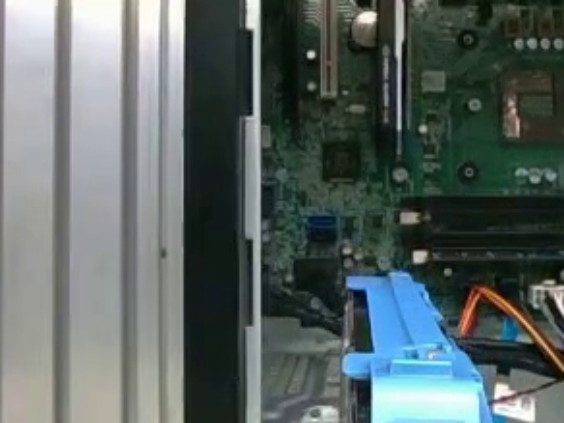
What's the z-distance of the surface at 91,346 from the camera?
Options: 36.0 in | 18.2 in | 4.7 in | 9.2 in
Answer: 18.2 in
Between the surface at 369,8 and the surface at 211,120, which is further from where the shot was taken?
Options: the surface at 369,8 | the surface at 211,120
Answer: the surface at 369,8
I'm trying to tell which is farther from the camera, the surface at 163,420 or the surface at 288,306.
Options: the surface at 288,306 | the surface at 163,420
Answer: the surface at 163,420
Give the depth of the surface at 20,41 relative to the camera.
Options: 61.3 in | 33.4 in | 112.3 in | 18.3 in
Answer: 18.3 in
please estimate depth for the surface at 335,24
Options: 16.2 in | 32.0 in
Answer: 16.2 in
